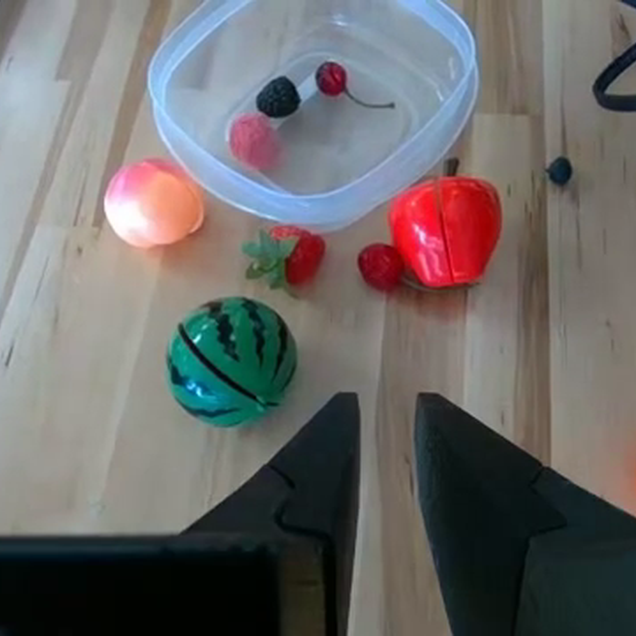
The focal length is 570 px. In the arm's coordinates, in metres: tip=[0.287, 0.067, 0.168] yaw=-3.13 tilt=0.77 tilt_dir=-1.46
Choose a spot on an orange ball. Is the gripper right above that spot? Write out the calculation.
Orange ball: at (154, 196)
Going straight down, the gripper lands at: (404, 515)
Offset right in the image ≈ -0.127 m
Offset up in the image ≈ 0.161 m
Image right, in the arm's axes = (cos(yaw), sin(yaw)) = (cos(-3.13), sin(-3.13)) = (-1.000, -0.012)
Image up, in the arm's axes = (-sin(yaw), cos(yaw)) = (0.012, -1.000)
Move = offset right × image right + offset up × image up = -0.127 × (-1.000, -0.012) + 0.161 × (0.012, -1.000) = (0.129, -0.159) m
Goal = tip + move = (0.287, 0.067) + (0.129, -0.159) = (0.416, -0.092) m
Length of the move = √(0.129² + (-0.159)²) = 0.205 m
Lined up (within 0.02 m)? 0.205 ≥ 0.02, so no
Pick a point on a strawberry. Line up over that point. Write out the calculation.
Strawberry: at (288, 253)
Going straight down, the gripper lands at: (404, 515)
Offset right in the image ≈ -0.055 m
Offset up in the image ≈ 0.131 m
Image right, in the arm's axes = (cos(yaw), sin(yaw)) = (cos(-3.13), sin(-3.13)) = (-1.000, -0.012)
Image up, in the arm's axes = (-sin(yaw), cos(yaw)) = (0.012, -1.000)
Move = offset right × image right + offset up × image up = -0.055 × (-1.000, -0.012) + 0.131 × (0.012, -1.000) = (0.057, -0.130) m
Goal = tip + move = (0.287, 0.067) + (0.057, -0.130) = (0.344, -0.063) m
Length of the move = √(0.057² + (-0.130)²) = 0.142 m
Lined up before moving (within 0.02 m)? 0.142 ≥ 0.02, so no
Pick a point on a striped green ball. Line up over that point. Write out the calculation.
Striped green ball: at (232, 350)
Going straight down, the gripper lands at: (404, 515)
Offset right in the image ≈ -0.072 m
Offset up in the image ≈ 0.065 m
Image right, in the arm's axes = (cos(yaw), sin(yaw)) = (cos(-3.13), sin(-3.13)) = (-1.000, -0.012)
Image up, in the arm's axes = (-sin(yaw), cos(yaw)) = (0.012, -1.000)
Move = offset right × image right + offset up × image up = -0.072 × (-1.000, -0.012) + 0.065 × (0.012, -1.000) = (0.073, -0.064) m
Goal = tip + move = (0.287, 0.067) + (0.073, -0.064) = (0.360, 0.003) m
Length of the move = √(0.073² + (-0.064)²) = 0.097 m
Lined up before moving (within 0.02 m)? 0.097 ≥ 0.02, so no
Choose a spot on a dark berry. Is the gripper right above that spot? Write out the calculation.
Dark berry: at (280, 99)
Going straight down, the gripper lands at: (404, 515)
Offset right in the image ≈ -0.065 m
Offset up in the image ≈ 0.244 m
Image right, in the arm's axes = (cos(yaw), sin(yaw)) = (cos(-3.13), sin(-3.13)) = (-1.000, -0.012)
Image up, in the arm's axes = (-sin(yaw), cos(yaw)) = (0.012, -1.000)
Move = offset right × image right + offset up × image up = -0.065 × (-1.000, -0.012) + 0.244 × (0.012, -1.000) = (0.068, -0.243) m
Goal = tip + move = (0.287, 0.067) + (0.068, -0.243) = (0.355, -0.176) m
Length of the move = √(0.068² + (-0.243)²) = 0.252 m
Lined up (within 0.02 m)? 0.252 ≥ 0.02, so no
